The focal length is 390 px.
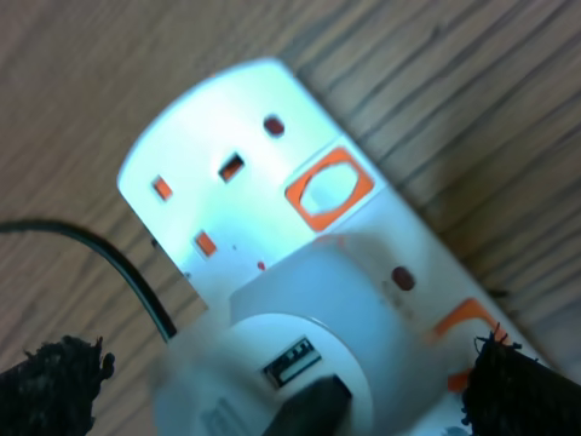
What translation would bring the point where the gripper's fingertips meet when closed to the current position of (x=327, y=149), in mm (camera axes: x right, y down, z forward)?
(11, -54, 16)

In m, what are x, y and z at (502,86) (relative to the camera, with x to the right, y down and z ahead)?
(0.063, -0.039, 0.115)

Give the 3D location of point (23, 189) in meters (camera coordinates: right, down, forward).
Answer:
(-0.119, -0.013, 0.173)

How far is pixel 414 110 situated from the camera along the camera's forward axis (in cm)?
12.3

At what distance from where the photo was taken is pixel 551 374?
0.07m

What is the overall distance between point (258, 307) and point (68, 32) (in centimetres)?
14.7

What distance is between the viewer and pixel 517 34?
0.11 metres

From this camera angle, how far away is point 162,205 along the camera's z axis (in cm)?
12.1

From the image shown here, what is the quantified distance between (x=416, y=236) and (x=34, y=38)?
0.17 meters

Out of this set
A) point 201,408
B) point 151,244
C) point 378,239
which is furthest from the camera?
point 151,244

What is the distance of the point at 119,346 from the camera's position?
16.6cm

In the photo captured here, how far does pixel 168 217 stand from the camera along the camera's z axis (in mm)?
121

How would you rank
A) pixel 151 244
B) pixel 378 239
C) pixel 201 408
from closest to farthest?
pixel 201 408
pixel 378 239
pixel 151 244

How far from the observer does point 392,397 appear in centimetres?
7.6

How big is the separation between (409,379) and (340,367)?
1.4 centimetres

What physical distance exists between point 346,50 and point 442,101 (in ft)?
0.11

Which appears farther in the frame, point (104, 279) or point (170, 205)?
point (104, 279)

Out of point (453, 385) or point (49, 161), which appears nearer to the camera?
point (453, 385)

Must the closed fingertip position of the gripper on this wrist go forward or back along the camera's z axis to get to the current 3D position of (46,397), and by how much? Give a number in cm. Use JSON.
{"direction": "back", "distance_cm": 2.0}

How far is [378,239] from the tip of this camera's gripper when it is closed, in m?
0.04

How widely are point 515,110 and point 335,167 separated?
57 millimetres

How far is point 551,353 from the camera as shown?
11.8 centimetres

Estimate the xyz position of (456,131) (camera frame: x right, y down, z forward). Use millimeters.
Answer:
(51, -27, 120)

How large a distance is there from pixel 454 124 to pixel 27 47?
0.17 m

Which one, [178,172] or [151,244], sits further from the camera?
[151,244]

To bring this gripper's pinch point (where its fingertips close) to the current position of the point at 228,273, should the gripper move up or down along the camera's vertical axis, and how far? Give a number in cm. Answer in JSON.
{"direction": "up", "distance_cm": 1.8}

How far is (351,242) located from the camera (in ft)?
0.32
